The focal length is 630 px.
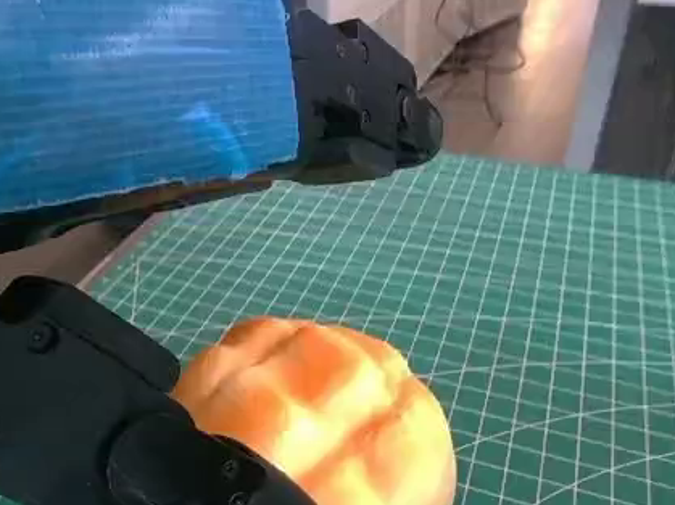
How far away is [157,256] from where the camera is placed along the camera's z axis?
270 mm

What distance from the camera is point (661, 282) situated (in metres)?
0.255

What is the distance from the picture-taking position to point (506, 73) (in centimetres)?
247.2

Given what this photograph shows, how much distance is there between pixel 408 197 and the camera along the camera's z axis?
312 mm

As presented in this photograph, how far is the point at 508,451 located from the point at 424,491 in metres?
0.057

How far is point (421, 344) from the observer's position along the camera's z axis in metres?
0.225

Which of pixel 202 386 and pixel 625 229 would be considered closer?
pixel 202 386

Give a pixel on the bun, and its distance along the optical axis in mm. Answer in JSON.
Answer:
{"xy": [340, 430], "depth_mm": 140}

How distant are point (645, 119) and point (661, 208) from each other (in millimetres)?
1030

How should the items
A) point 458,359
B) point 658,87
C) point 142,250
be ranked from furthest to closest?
point 658,87 > point 142,250 > point 458,359

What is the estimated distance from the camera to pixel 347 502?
130 millimetres

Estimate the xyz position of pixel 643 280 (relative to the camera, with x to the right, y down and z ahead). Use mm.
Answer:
(120, 11, 255)

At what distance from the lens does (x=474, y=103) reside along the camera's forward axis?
224.5 cm

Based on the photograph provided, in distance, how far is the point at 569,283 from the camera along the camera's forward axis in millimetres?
254

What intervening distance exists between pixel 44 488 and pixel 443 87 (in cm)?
239.4

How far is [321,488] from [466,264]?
0.152m

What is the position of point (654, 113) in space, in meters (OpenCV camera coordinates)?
(0.579, -0.254, 1.201)

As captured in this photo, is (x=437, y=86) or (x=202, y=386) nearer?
(x=202, y=386)
